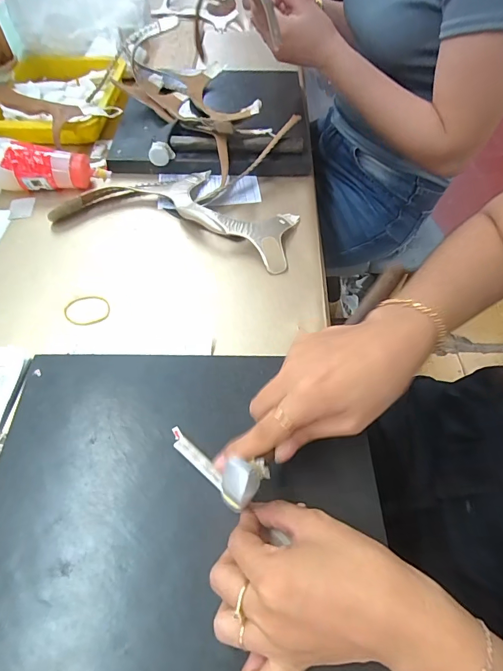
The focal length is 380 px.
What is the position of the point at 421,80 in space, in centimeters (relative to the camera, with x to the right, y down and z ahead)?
(23.3, -35.0, 51.6)

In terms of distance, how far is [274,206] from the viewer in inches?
20.71

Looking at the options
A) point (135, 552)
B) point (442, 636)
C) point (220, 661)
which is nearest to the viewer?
point (442, 636)

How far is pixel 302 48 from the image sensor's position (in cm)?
46.2

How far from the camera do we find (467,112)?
47.7 cm

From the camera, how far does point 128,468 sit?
311mm

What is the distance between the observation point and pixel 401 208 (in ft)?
2.177

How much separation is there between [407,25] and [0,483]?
663 mm

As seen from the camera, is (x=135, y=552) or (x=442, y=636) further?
(x=135, y=552)

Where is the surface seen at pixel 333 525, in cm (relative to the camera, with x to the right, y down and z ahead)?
(5.1, 11.8, 24.4)

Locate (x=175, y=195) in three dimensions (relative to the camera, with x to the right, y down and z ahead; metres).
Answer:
(-0.102, -0.187, 0.509)

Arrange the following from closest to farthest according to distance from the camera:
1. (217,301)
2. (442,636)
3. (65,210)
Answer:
(442,636) < (217,301) < (65,210)

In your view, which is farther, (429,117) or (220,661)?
(429,117)

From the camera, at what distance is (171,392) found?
348 mm

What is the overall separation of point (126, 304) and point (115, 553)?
24.7 cm

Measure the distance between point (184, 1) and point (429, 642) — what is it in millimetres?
1375

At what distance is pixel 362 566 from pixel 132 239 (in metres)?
0.435

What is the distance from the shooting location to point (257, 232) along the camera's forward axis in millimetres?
469

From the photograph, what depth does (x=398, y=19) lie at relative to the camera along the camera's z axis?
1.551 ft

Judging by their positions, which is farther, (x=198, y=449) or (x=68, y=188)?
(x=68, y=188)

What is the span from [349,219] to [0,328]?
54.9 centimetres

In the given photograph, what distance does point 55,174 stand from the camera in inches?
20.08

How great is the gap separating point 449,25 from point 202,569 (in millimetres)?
600
